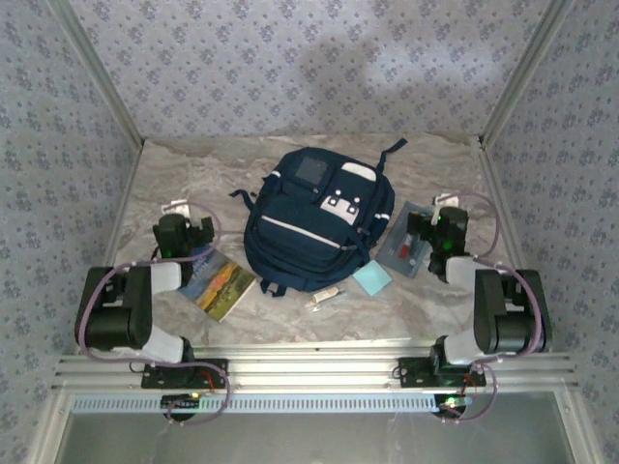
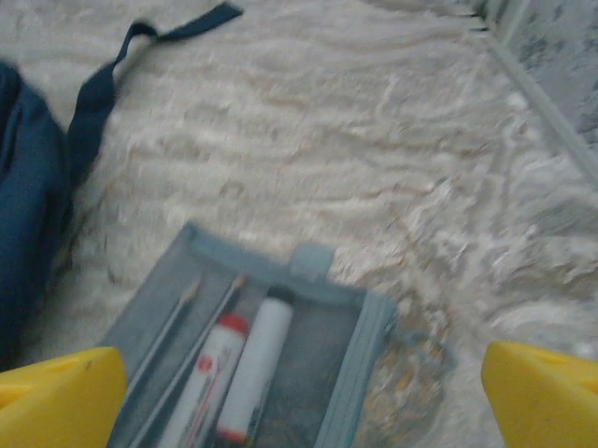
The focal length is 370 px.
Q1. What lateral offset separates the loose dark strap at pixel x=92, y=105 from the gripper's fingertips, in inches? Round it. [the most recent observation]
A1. Roughly 6 inches left.

